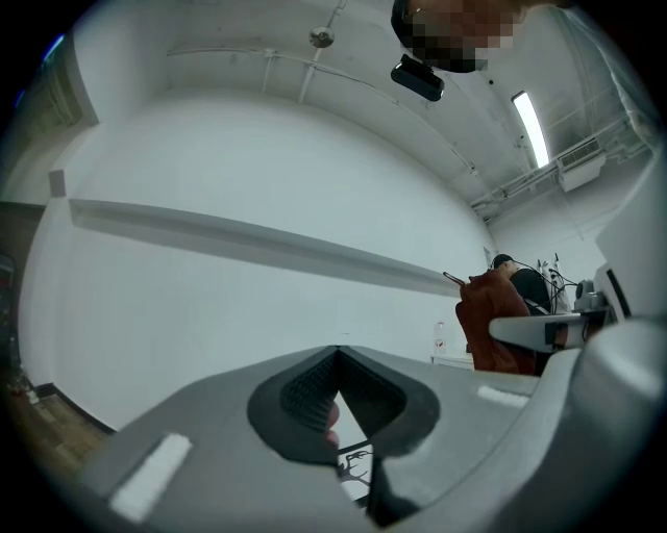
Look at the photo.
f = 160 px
Distance from camera: which is greater, point (230, 253) or point (466, 353)?
point (466, 353)

Where along the depth axis is point (221, 152), counting from the camera (centimeters)?
69.3

How far is point (267, 152) from point (230, 253) (centimeters)?
67.6

Point (362, 142) further away than point (394, 249)? Write 1 for yes and 0 for no.
1

Estimate the distance between the camera and point (267, 152). In centimeters, please.
82.4

What's the depth of point (370, 196) in this frame (centimeters)?
109.2

Between point (221, 152) and point (370, 196), what's the distance (centimeters)?
103.6

